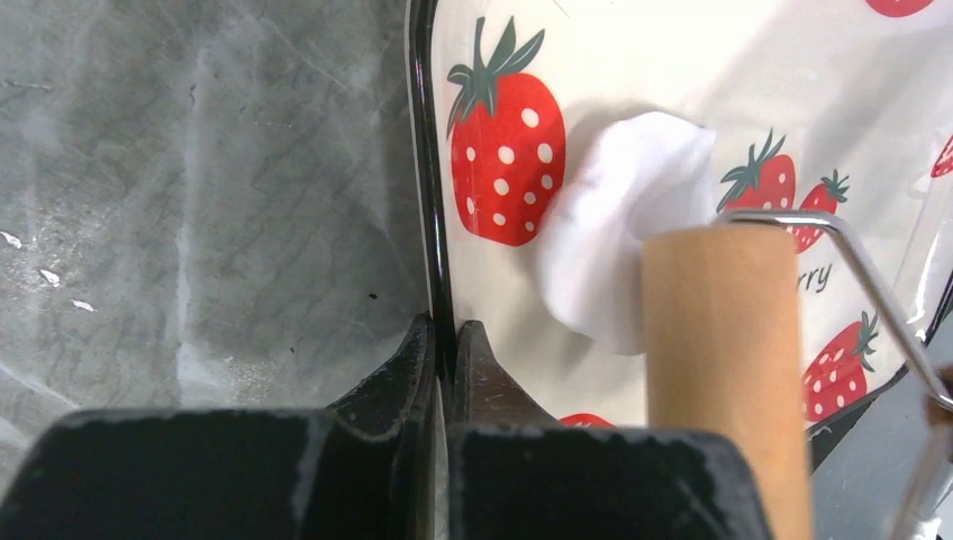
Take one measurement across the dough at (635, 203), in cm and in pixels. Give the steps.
Real size ≈ 7.9 cm
Endpoints: (571, 328), (680, 119)
Size in the image = √((680 - 571)² + (328 - 119)²) = 236 px
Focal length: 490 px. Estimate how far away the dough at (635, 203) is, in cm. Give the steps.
Depth = focal length × real size / size in the image = 490 × 7.9 / 236 = 16.4 cm
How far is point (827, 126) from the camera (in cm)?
21.0
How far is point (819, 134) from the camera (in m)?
0.21
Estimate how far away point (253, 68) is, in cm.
11.1
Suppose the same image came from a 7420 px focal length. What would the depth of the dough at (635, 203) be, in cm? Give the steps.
Depth = focal length × real size / size in the image = 7420 × 7.9 / 236 = 248.4 cm
